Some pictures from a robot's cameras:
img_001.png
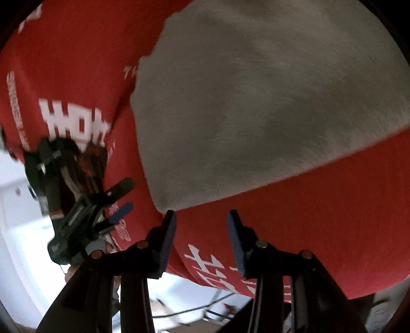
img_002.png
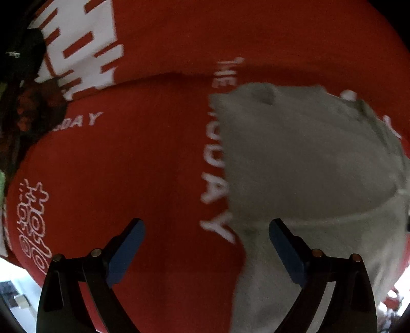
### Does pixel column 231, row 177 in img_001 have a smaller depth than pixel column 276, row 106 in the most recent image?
yes

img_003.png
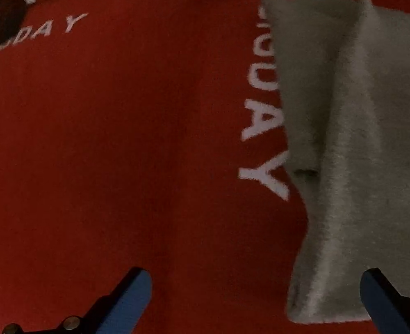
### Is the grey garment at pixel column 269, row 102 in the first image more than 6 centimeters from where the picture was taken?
yes

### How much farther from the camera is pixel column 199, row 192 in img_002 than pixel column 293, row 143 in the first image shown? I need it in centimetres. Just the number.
7.7

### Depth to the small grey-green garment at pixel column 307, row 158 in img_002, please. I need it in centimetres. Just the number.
14.7

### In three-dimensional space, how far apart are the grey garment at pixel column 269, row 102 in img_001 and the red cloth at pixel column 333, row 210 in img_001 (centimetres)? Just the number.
9.9

